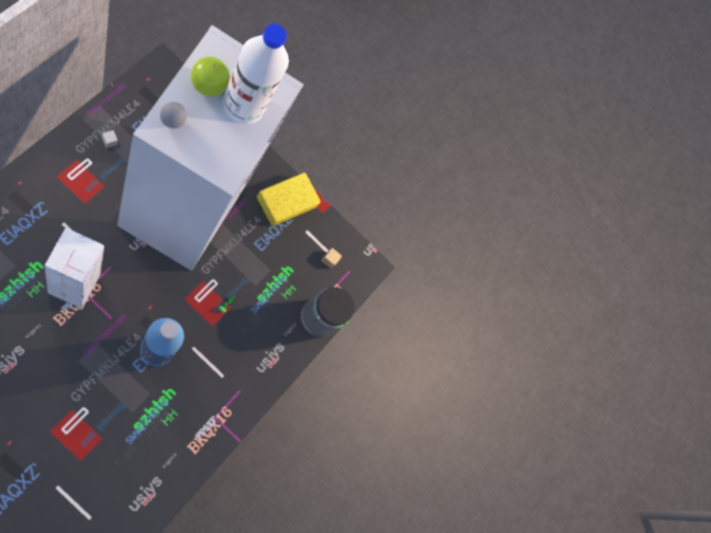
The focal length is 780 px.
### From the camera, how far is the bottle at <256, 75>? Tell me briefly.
108 centimetres from the camera.

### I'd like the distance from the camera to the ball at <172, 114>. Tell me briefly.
Estimated at 113 centimetres.

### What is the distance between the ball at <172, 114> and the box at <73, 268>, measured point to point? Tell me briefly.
They're about 35 centimetres apart.

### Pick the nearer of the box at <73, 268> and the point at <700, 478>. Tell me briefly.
Pretty sure it's the box at <73, 268>.

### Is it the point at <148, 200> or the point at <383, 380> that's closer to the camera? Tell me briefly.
Should be the point at <148, 200>.

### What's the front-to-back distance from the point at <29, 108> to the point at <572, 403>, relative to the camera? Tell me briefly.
Estimated 69 centimetres.

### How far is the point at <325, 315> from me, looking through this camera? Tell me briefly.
Roughly 151 centimetres from the viewpoint.

